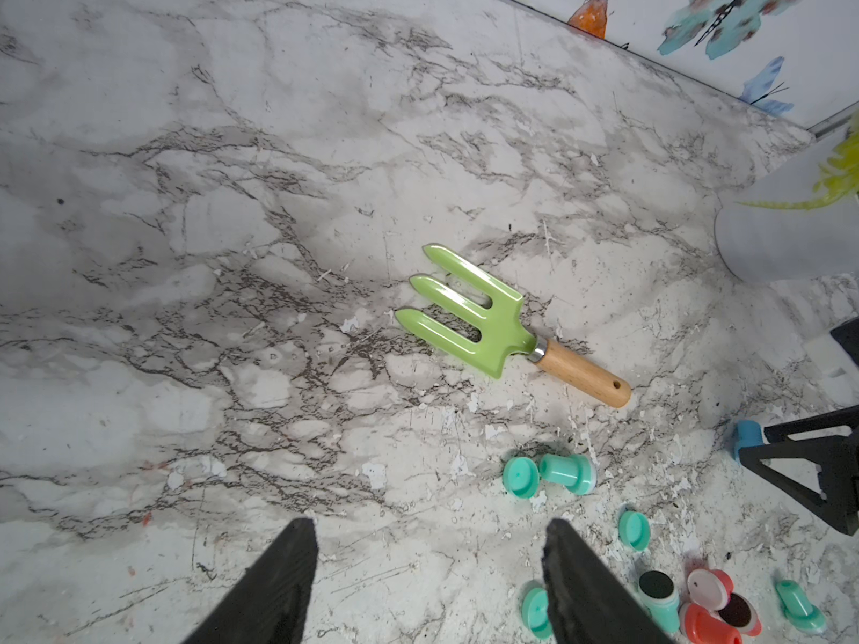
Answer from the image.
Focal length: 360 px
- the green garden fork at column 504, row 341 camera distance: 274 millimeters
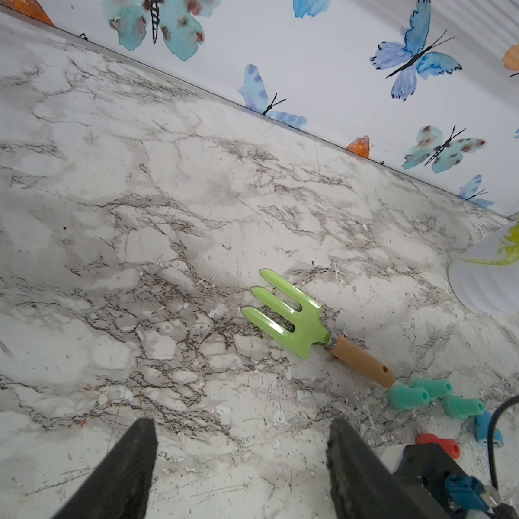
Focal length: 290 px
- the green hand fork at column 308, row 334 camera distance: 333 millimeters
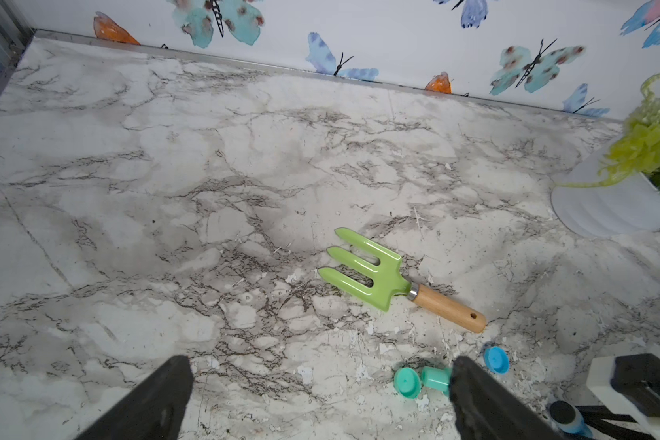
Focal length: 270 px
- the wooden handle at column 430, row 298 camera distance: 297 millimeters
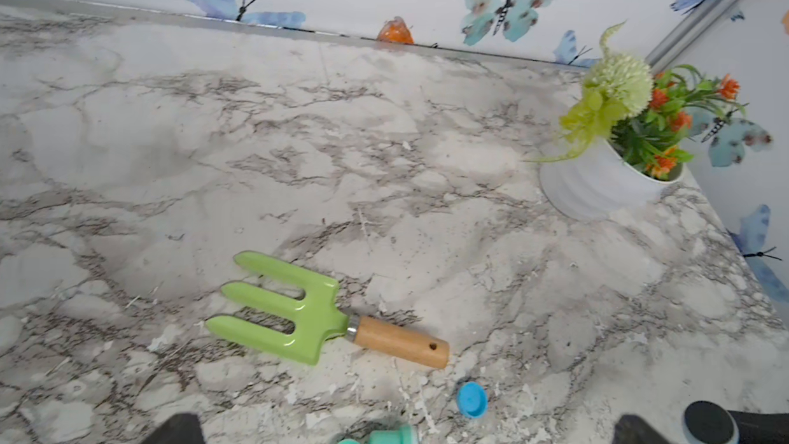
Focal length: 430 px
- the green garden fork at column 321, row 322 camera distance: 351 millimeters
